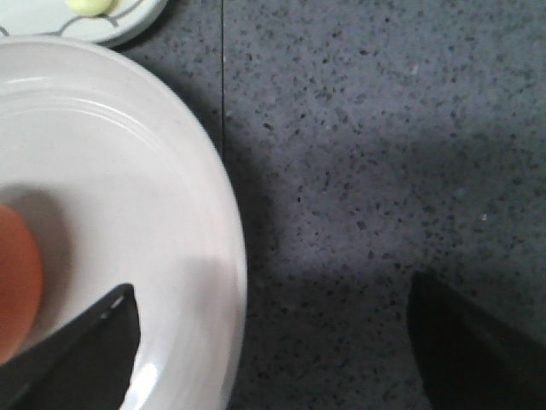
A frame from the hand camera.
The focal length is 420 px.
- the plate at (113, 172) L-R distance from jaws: left: 6.8 cm
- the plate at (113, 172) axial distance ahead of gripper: 6.7 cm
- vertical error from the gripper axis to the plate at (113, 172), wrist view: up: 1.9 cm
